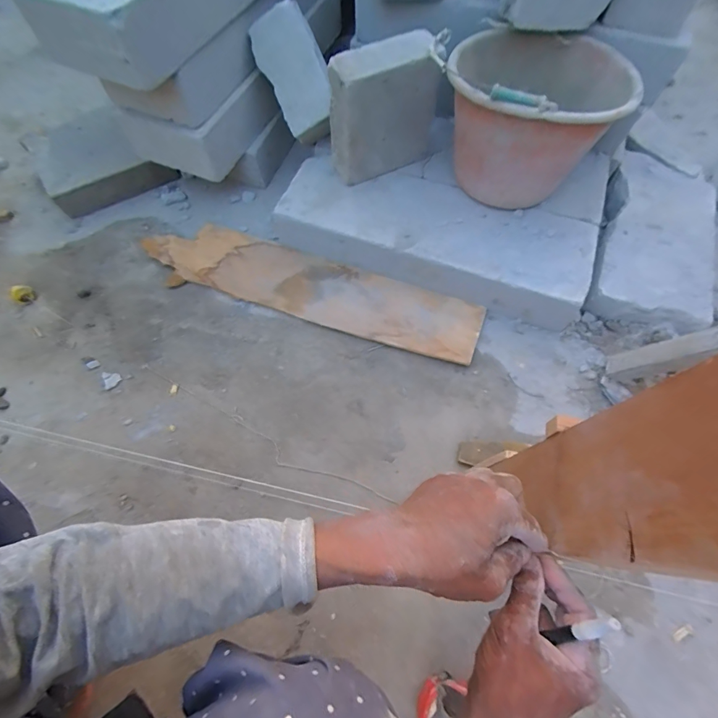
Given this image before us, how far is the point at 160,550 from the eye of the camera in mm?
249

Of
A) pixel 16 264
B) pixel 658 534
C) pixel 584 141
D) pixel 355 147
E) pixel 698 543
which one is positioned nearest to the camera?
pixel 698 543

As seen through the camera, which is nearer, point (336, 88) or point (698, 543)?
point (698, 543)

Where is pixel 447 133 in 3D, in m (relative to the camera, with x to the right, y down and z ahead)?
(0.180, -0.459, 0.781)

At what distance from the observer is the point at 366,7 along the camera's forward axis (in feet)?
2.58

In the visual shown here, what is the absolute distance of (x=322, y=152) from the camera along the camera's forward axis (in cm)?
83.1

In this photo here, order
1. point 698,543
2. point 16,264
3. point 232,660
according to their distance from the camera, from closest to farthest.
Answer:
point 698,543 < point 232,660 < point 16,264

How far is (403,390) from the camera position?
702 mm

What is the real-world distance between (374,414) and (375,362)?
101 millimetres

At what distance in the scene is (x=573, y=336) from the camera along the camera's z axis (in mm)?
753

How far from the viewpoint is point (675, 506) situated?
0.674 feet

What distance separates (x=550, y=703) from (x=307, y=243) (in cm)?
76.1

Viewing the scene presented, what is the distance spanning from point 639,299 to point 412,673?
0.74 m

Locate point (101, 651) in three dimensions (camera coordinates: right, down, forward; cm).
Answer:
(-15.8, 17.9, 23.5)

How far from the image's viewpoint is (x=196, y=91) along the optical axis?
0.66 m

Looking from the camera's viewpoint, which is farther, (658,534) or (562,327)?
(562,327)

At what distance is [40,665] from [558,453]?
15.68 inches

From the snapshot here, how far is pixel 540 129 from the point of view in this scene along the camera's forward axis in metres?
0.59

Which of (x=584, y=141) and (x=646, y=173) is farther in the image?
(x=646, y=173)

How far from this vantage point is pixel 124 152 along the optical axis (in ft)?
2.77

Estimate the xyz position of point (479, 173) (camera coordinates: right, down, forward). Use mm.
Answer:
(221, -341, 704)

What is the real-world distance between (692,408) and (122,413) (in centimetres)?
77.5

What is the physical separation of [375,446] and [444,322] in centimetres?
27.6
